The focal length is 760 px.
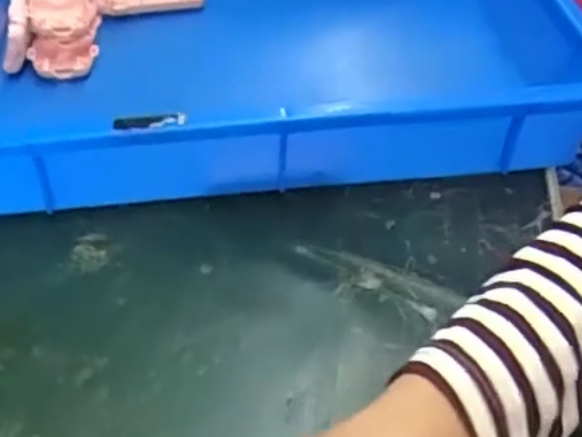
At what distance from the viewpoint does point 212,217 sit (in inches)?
19.59

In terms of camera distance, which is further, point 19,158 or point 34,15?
point 34,15

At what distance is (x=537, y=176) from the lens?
52.9cm

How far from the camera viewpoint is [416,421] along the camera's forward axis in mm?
289

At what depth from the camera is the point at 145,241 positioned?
48.2cm

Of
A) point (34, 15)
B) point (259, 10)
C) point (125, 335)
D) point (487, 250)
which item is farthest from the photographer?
point (259, 10)

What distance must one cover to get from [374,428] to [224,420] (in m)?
0.135

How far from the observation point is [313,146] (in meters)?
0.472

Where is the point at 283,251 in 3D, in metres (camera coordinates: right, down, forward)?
(-0.005, 0.020, 0.481)

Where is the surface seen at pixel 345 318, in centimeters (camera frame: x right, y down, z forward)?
(3.1, 5.7, 44.9)

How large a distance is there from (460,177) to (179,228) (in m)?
0.193

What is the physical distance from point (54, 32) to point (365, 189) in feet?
0.907

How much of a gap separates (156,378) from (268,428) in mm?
66

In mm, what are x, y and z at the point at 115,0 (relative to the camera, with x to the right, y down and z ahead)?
(-153, -190, 645)

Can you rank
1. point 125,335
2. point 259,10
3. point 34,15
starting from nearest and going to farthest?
point 125,335 < point 34,15 < point 259,10

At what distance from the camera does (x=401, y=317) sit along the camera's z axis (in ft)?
1.479

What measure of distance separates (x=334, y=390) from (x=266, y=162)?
148mm

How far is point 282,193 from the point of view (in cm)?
50.8

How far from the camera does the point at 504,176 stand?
0.522 metres

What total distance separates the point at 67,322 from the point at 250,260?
115mm

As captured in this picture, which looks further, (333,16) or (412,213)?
(333,16)

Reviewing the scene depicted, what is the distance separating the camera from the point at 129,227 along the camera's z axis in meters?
0.490
